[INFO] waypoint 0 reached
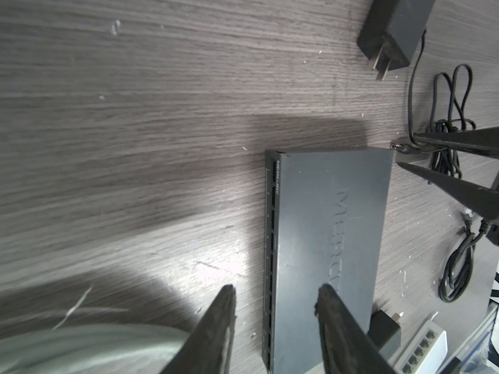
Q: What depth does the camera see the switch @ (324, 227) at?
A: 13.6 centimeters
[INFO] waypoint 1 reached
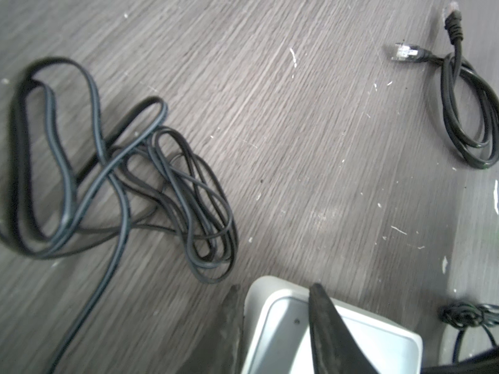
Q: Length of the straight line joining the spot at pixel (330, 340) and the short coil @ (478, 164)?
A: 22.8 centimeters
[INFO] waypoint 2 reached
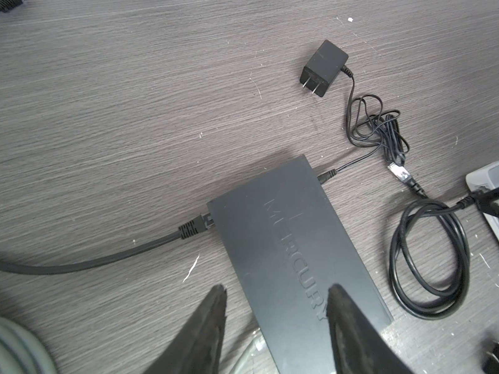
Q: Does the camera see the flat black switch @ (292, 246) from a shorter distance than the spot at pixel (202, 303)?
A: no
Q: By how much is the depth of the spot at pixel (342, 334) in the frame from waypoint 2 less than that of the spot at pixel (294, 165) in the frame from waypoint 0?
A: 4.1 centimeters
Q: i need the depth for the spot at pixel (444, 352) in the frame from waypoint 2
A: 18.7 centimeters
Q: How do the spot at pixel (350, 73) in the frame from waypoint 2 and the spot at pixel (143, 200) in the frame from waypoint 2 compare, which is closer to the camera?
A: the spot at pixel (143, 200) in the frame from waypoint 2
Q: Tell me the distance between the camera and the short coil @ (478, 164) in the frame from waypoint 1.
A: 17.1 centimeters
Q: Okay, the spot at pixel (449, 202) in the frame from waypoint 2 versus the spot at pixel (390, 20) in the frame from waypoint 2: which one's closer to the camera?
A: the spot at pixel (449, 202) in the frame from waypoint 2
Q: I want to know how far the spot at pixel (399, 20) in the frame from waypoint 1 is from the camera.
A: 16.8 centimeters
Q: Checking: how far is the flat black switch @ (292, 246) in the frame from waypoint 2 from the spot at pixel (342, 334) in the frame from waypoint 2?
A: 11.1 centimeters
